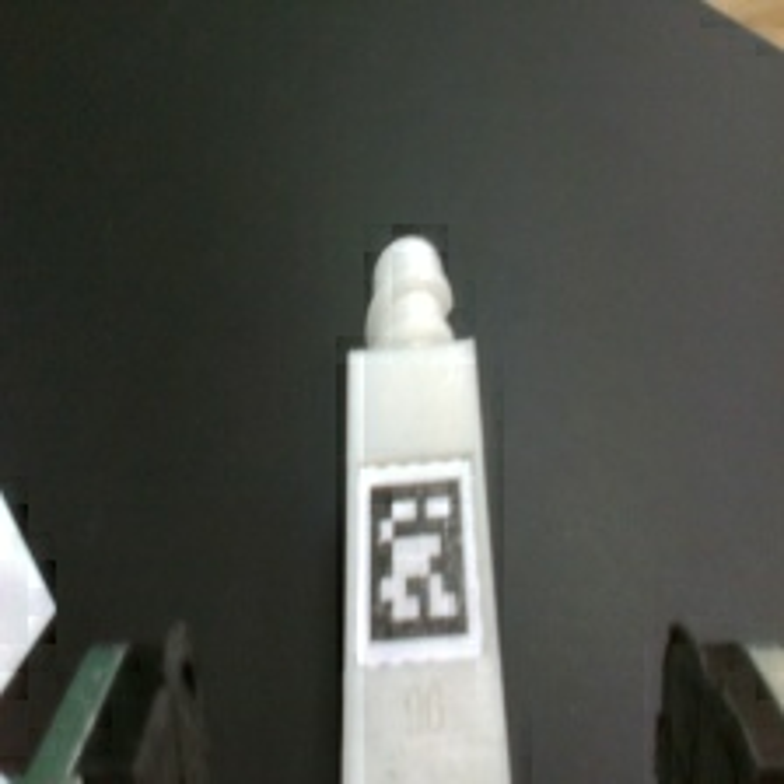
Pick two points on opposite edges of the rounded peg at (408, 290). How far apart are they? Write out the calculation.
True size: about 2.1 cm
Endpoints: (372, 290), (449, 290)
Apparent size = 449 - 372 = 77 px
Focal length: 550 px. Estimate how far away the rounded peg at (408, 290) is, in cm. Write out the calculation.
Depth = focal length * true size / apparent size = 550 * 2.1 / 77 = 15.0 cm
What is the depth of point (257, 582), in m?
0.148
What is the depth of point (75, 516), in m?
0.157
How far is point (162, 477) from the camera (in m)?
0.160
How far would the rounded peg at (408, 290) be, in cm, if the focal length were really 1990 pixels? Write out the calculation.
Depth = focal length * true size / apparent size = 1990 * 2.1 / 77 = 54.3 cm
